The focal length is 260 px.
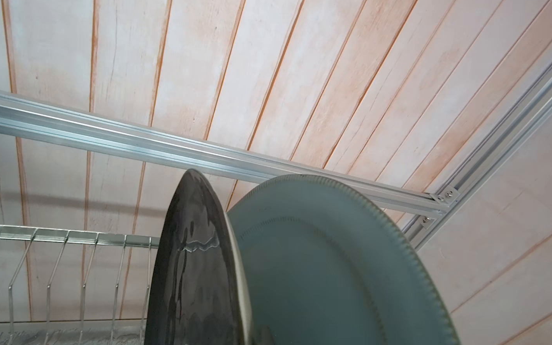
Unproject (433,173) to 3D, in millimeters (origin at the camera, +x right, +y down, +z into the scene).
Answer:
(296, 5, 542)

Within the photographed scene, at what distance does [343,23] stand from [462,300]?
51.5cm

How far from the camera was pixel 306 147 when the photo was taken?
1.394 feet

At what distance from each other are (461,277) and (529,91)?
31.8cm

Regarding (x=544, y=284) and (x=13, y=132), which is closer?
(x=13, y=132)

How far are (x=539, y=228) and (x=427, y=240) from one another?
169mm

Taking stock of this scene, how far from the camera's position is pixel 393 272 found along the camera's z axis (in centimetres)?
11.7

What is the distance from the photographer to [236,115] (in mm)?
361

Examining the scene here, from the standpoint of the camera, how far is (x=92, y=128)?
10.40 inches

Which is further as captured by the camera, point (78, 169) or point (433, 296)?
point (78, 169)

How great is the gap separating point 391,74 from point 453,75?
10.6 centimetres

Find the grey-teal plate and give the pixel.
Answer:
[334,307]

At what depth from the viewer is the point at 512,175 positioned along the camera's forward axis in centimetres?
50.8

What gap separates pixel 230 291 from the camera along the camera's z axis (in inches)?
3.35

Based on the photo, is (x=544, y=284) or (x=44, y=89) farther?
(x=544, y=284)

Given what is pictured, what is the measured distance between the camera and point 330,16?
34.1 cm

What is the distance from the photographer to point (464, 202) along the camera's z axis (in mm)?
555

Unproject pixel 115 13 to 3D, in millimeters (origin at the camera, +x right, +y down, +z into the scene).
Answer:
(-167, -153, 263)
